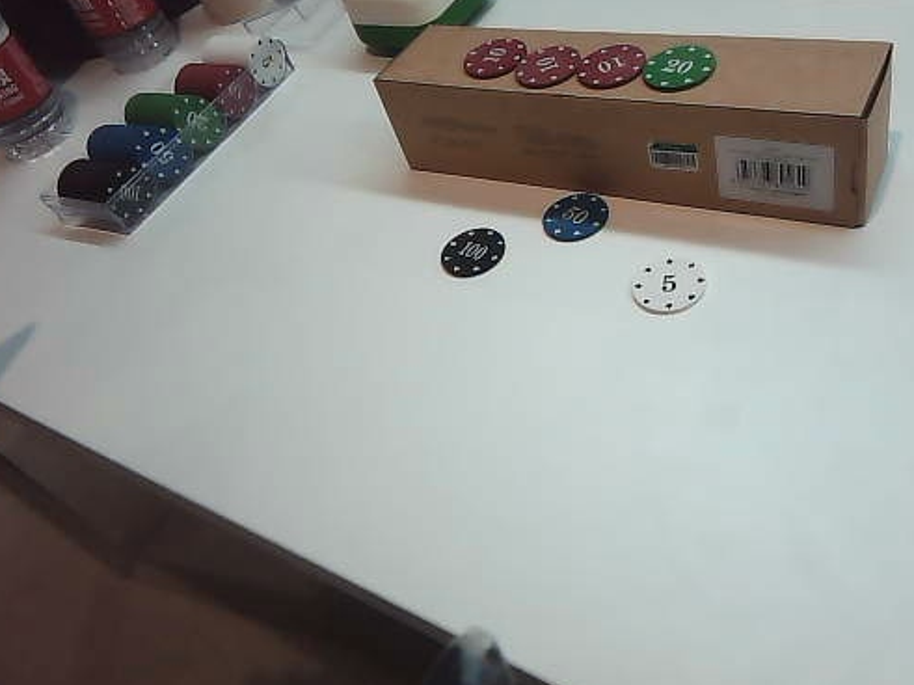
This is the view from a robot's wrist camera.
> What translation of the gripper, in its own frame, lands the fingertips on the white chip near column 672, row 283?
right: 2.5in / down: 5.1in / forward: 12.6in
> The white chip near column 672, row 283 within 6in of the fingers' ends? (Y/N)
N
